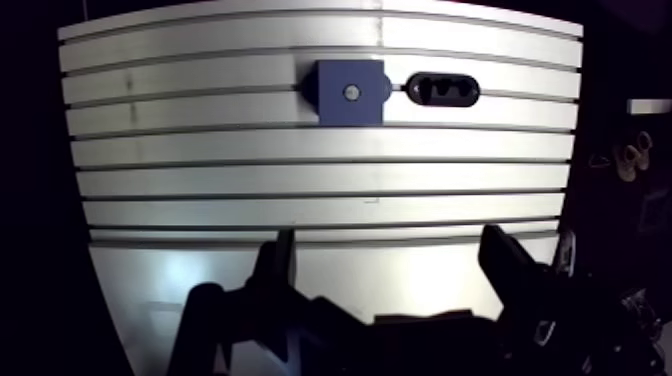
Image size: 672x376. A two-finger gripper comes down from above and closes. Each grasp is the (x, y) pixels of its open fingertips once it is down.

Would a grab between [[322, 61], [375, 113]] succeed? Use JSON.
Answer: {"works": false, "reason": "too_narrow"}

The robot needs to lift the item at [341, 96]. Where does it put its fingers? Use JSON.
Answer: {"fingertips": [[312, 90], [386, 90]]}

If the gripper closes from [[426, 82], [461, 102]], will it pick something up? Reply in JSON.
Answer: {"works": false, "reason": "slips"}

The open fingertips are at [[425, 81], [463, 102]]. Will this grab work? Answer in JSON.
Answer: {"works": false, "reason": "slips"}

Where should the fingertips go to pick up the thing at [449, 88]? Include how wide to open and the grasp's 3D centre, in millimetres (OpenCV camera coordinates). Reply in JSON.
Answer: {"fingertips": [[444, 71], [444, 113]], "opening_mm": 58, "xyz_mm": [164, -133, 483]}

